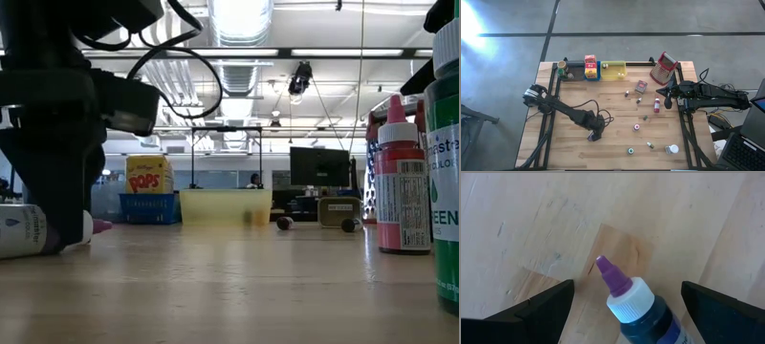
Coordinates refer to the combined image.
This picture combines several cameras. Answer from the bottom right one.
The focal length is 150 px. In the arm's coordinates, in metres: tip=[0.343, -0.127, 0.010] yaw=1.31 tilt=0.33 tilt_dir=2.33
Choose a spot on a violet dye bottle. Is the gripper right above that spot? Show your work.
Violet dye bottle: pixel (644, 310)
Going straight down, the gripper lands at: (628, 286)
Error right in the image ≈ 0.001 m
Error up in the image ≈ -0.007 m
Image right, in the arm's axes = (cos(yaw), sin(yaw)) = (cos(1.31), sin(1.31)) = (0.258, 0.966)
Image up, in the arm's axes = (-sin(yaw), cos(yaw)) = (-0.966, 0.258)
Move = error right * image right + error up * image up = 0.001 * (0.258, 0.966) + (-0.007) * (-0.966, 0.258) = (0.007, -0.001) m
New position = tip + move = (0.343, -0.127) + (0.007, -0.001) = (0.350, -0.128) m
Distance to move = sqrt(0.007^2 + (-0.001)^2) = 0.007 m
Lined up (within 0.02 m)? 0.007 < 0.02, so yes
